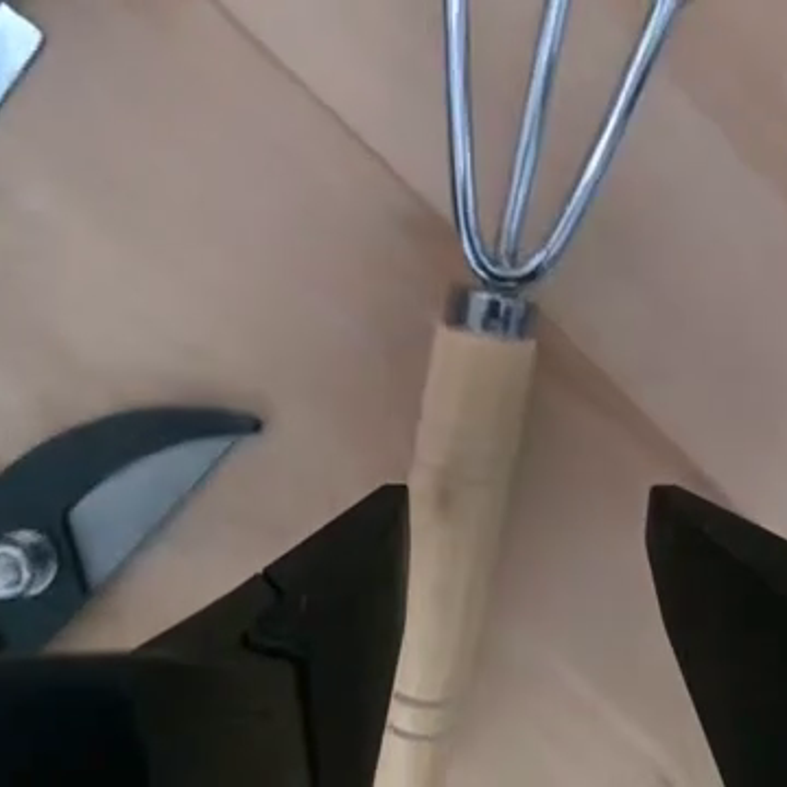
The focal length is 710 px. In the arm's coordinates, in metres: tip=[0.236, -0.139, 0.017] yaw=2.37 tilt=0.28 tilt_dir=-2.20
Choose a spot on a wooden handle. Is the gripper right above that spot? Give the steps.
Wooden handle: at (462, 545)
Spot straight below the gripper: (528, 489)
Offset right in the picture: about -0.011 m
Offset up in the picture: about -0.006 m
Picture right, in the arm's axes = (cos(yaw), sin(yaw)) = (cos(2.37), sin(2.37)) = (-0.717, 0.697)
Picture up, in the arm's axes = (-sin(yaw), cos(yaw)) = (-0.697, -0.717)
Move = offset right * picture right + offset up * picture up = -0.011 * (-0.717, 0.697) + (-0.006) * (-0.697, -0.717) = (0.012, -0.003) m
Goal = tip + move = (0.236, -0.139) + (0.012, -0.003) = (0.248, -0.142) m
Distance to move = sqrt(0.012^2 + (-0.003)^2) = 0.012 m
Lined up (within 0.02 m)? 0.012 < 0.02, so yes
